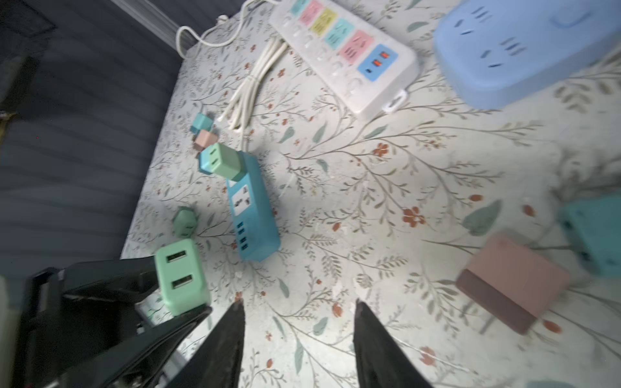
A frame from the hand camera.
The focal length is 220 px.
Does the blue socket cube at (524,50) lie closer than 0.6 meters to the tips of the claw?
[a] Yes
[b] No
[a]
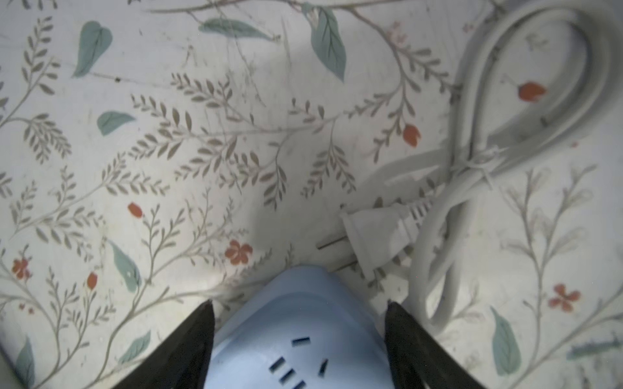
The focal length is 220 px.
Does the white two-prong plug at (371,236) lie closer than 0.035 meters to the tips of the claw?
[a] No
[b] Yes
[a]
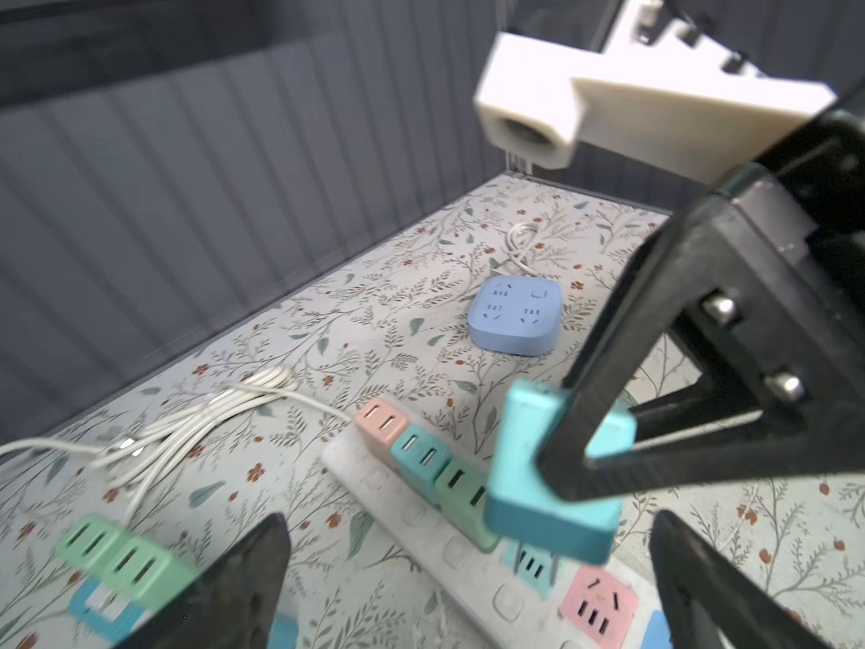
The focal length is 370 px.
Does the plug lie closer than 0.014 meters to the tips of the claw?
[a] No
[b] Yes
[a]
